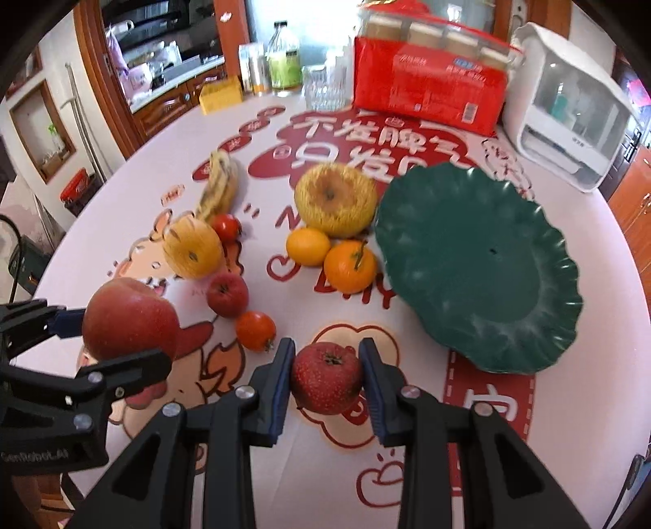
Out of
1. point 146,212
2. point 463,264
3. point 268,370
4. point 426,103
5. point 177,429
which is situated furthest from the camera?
point 426,103

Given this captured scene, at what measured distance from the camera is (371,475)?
0.128m

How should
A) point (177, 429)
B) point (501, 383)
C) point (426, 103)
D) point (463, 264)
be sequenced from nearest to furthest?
point (177, 429), point (501, 383), point (463, 264), point (426, 103)

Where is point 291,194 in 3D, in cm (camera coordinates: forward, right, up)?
(26.0, -3.9, 9.4)

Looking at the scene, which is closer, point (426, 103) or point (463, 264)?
point (463, 264)

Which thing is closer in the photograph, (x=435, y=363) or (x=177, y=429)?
(x=177, y=429)

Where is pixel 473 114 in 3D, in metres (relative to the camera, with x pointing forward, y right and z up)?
(0.320, 0.268, 0.301)

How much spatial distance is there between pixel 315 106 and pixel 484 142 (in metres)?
0.326

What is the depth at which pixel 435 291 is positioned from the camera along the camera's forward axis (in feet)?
0.596

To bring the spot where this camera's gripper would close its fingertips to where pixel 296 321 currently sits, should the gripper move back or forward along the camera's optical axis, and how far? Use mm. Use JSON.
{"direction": "forward", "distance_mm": 58}

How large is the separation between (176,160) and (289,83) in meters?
0.309

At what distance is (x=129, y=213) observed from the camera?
271 mm

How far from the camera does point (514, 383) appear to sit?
0.149 metres

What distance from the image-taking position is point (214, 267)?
0.194 m

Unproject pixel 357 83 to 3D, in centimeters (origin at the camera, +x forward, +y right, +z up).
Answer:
(34.2, 5.5, 35.4)

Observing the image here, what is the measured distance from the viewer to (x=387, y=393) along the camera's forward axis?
0.251ft

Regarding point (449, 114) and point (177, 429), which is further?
point (449, 114)

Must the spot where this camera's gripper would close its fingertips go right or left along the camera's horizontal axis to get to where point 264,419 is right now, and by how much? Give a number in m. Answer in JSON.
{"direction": "left", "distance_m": 0.020}

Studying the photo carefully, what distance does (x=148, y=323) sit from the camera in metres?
0.099

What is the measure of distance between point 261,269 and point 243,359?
79 millimetres

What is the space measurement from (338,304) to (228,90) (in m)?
0.554

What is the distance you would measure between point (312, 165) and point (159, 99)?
1.365 meters

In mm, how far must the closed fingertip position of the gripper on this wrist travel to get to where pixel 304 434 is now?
72

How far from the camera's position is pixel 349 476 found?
12.8 cm

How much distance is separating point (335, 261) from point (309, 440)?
0.128 m

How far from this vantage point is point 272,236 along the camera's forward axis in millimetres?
230

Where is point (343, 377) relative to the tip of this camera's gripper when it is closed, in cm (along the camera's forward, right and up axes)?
(-3.7, 0.6, -0.2)
